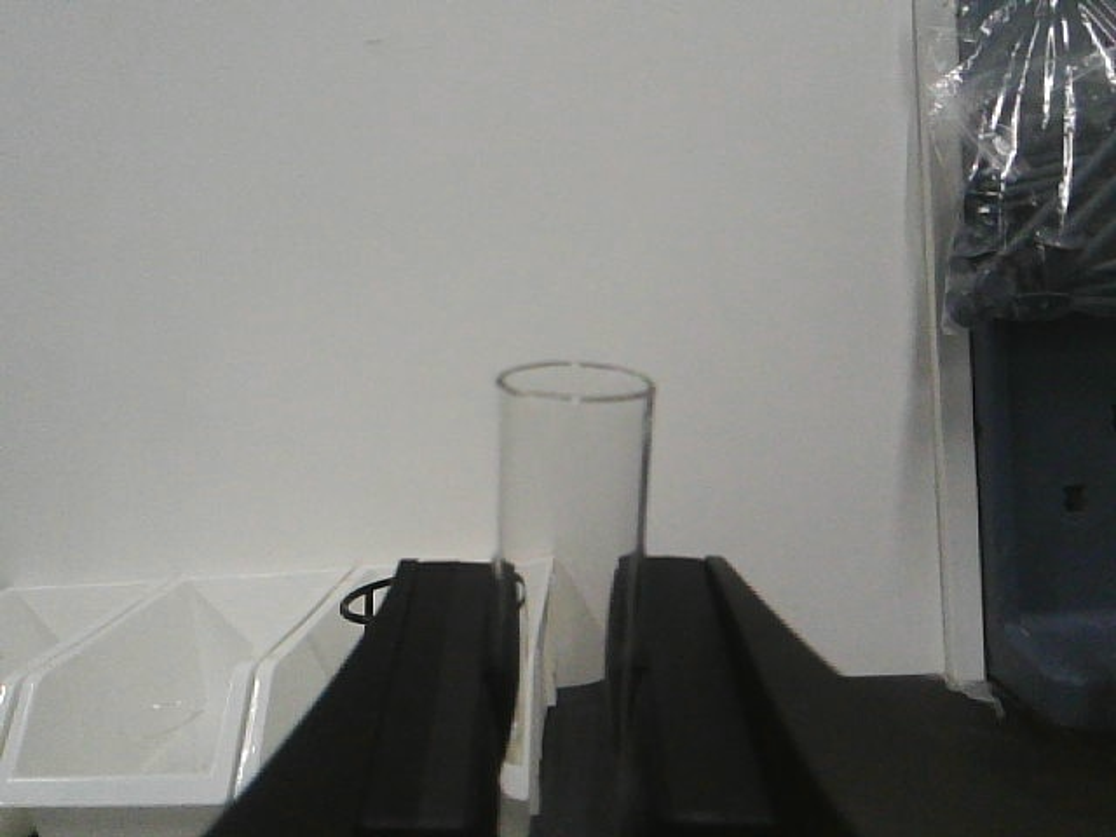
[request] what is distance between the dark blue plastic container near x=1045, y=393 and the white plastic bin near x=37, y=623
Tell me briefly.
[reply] ~82.5 cm
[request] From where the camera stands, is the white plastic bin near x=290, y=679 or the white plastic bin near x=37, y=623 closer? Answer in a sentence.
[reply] The closer one is the white plastic bin near x=290, y=679.
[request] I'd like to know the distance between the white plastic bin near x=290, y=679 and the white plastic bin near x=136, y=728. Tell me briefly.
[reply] Approximately 16.5 cm.
